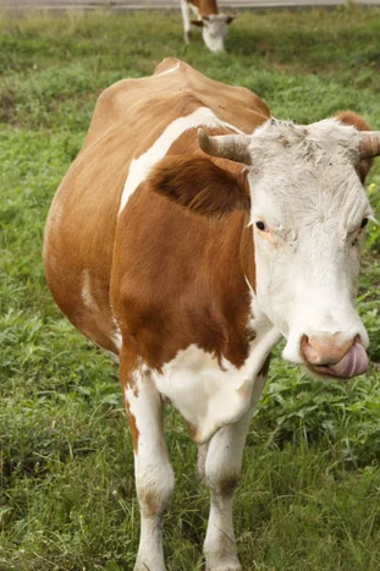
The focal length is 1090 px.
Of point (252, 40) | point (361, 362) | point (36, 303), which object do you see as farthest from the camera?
point (252, 40)

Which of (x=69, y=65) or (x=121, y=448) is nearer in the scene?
(x=121, y=448)

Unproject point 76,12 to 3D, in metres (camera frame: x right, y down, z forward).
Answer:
(-1.77, -4.24, 16.88)

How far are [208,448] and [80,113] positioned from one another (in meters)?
6.26

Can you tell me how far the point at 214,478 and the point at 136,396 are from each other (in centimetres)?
41

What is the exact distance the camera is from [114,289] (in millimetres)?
3810

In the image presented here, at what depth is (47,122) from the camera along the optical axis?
32.5 feet

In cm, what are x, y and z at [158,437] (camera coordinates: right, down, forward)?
(-11, 53, 384)

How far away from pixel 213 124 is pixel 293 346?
1.20 metres

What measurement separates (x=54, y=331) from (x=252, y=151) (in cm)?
264

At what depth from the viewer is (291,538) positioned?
3.86 meters

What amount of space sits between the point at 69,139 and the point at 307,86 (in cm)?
315

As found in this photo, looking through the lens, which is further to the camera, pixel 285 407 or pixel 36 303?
pixel 36 303

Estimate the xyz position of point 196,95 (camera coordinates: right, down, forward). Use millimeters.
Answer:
(24, -743, 4261)

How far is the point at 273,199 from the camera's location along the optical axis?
3.08 m

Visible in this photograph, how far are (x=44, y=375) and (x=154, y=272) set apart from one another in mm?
1688

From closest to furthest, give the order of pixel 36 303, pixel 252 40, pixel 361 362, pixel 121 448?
pixel 361 362, pixel 121 448, pixel 36 303, pixel 252 40

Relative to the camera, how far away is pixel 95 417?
4734mm

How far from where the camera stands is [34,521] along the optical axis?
3911 mm

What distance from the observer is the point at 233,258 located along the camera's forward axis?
11.4 ft

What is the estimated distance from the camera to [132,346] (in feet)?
12.4

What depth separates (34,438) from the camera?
446 centimetres

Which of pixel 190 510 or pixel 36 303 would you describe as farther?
pixel 36 303
